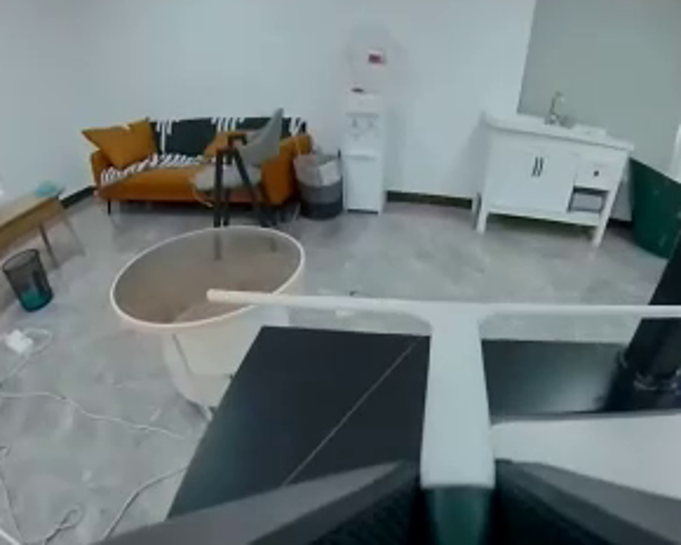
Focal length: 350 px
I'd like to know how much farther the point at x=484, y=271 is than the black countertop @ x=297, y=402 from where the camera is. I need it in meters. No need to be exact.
1.6 m

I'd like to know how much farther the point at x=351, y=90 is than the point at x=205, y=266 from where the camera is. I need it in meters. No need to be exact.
0.9 m

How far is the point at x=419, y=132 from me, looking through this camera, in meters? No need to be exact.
2.6 m

